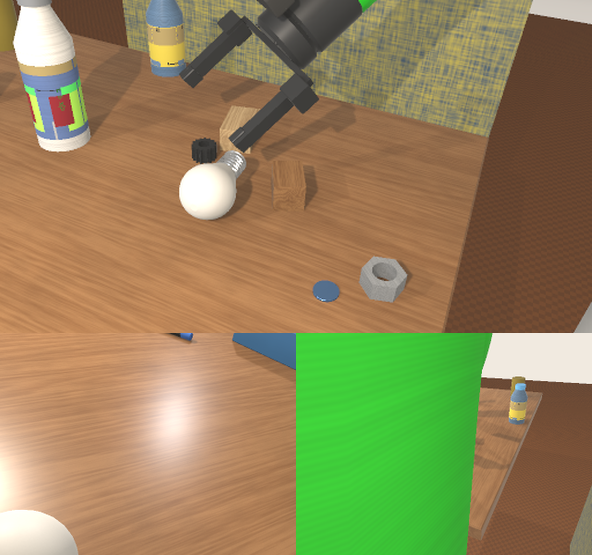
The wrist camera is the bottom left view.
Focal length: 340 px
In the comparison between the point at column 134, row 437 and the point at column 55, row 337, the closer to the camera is the point at column 134, row 437.
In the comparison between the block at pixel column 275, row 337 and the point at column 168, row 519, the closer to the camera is the point at column 168, row 519.
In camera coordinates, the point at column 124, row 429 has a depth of 28.5cm.
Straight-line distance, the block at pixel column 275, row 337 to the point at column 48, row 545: 36.2cm.
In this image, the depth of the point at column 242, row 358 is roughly 40.7cm.
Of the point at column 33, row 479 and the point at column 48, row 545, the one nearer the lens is the point at column 48, row 545.
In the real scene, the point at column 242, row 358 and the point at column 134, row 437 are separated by 20.7cm, point to point.
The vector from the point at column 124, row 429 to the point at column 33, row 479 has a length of 8.1cm.
